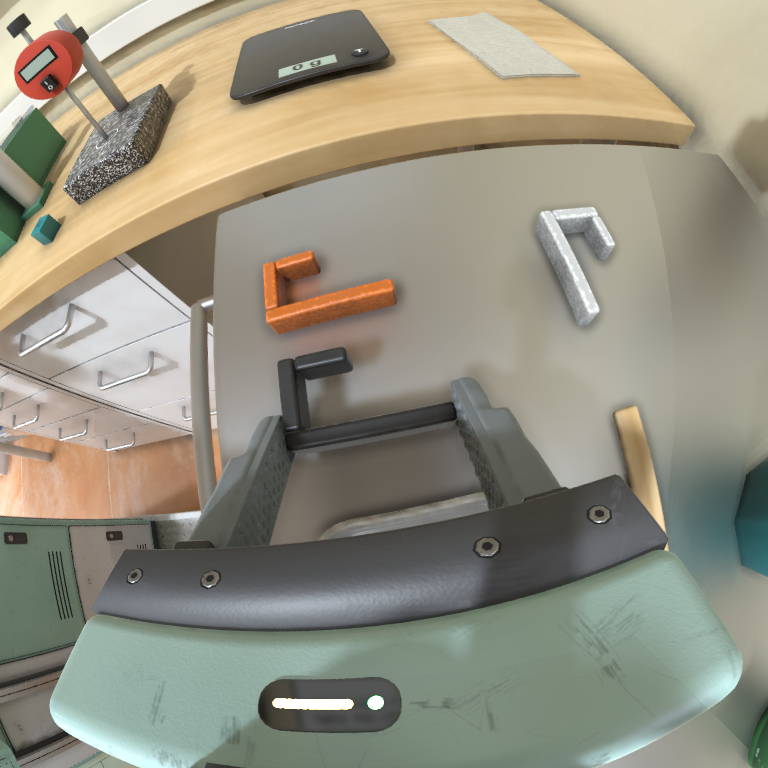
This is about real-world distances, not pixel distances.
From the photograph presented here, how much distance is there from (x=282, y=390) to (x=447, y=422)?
0.07 metres

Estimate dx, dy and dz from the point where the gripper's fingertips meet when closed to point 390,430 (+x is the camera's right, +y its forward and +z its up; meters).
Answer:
(0.009, -0.010, -0.004)

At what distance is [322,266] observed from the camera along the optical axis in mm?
213

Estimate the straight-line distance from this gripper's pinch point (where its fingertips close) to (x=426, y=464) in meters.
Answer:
0.04

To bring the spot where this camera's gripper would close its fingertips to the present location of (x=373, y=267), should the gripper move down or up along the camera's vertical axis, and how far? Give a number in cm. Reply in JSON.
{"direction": "up", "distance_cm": 8.2}

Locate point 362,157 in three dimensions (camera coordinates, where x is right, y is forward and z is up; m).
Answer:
(-0.018, 0.272, 0.191)

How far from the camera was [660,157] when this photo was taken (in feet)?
0.71

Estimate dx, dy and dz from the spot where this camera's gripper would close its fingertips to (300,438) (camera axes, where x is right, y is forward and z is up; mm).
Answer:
(-27, -8, -7)

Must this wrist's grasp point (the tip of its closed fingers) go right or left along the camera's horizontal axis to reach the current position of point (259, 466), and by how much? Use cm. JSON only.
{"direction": "left", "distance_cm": 3.5}

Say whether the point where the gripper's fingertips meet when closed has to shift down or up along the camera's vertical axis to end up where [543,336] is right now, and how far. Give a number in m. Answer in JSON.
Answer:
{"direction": "up", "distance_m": 0.040}

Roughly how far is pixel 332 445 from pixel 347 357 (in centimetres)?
3.7

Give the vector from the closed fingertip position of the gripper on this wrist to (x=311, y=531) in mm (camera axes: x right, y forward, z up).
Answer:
(-30, 20, -59)

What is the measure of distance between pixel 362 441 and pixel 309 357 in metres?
0.04

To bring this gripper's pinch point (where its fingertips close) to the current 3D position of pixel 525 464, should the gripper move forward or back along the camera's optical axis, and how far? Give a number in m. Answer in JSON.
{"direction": "back", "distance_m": 0.063}

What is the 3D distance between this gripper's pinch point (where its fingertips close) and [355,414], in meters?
0.04

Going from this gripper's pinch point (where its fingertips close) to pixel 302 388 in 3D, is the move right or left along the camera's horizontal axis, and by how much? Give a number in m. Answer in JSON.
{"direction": "left", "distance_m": 0.030}

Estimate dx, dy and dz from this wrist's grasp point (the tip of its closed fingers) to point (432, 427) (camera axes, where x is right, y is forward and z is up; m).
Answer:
(0.026, -0.005, -0.003)

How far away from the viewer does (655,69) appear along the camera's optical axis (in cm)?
24.9

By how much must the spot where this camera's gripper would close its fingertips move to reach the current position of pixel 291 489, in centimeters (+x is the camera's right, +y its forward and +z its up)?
(-4.1, 2.7, -3.9)

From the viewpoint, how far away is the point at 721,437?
15.4 cm
